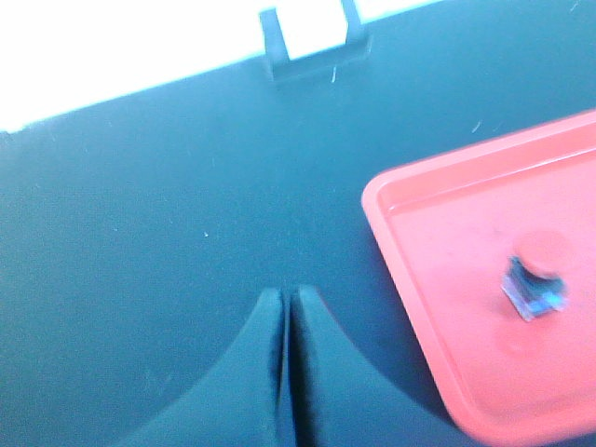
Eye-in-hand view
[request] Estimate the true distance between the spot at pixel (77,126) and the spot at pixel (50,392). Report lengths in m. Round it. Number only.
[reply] 0.44
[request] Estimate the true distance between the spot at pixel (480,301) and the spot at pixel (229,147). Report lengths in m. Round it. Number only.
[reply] 0.36
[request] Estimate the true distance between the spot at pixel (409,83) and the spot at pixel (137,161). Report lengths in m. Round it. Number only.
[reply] 0.38
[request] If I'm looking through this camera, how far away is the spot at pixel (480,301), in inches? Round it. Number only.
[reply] 15
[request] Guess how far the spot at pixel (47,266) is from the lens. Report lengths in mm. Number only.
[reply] 535
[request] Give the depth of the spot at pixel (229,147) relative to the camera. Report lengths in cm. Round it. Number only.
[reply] 61
